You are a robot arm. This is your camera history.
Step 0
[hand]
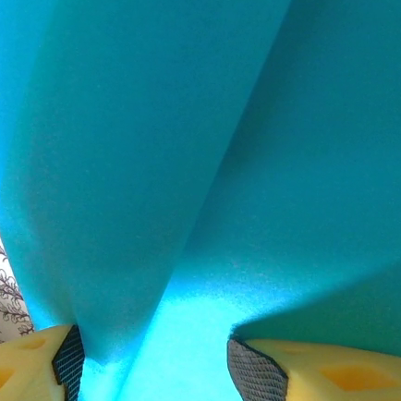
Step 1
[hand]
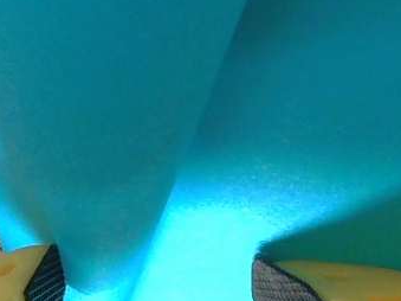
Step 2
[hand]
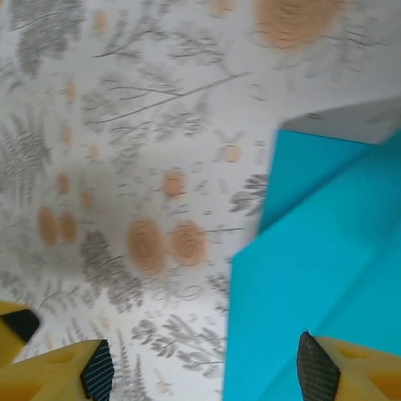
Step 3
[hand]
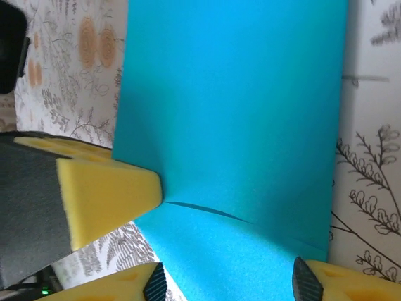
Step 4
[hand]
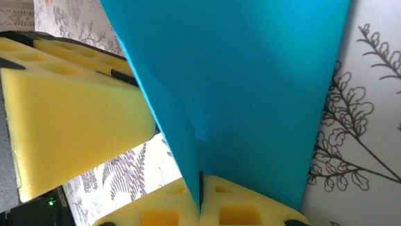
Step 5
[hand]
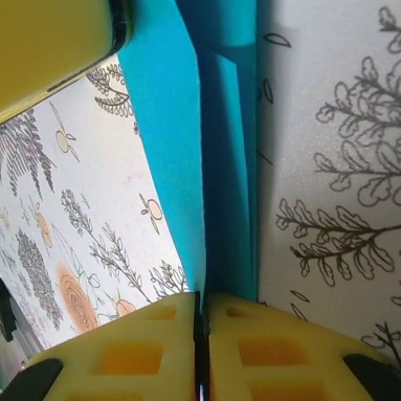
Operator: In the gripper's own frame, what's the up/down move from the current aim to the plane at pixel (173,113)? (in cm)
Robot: It's 4.6 centimeters up.
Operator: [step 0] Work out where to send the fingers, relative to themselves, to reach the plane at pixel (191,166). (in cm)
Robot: Head 0.4 centimeters to the right, 4.9 centimeters up and 0.5 centimeters back.
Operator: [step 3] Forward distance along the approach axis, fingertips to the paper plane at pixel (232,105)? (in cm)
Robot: About 3.9 centimeters, forward only.
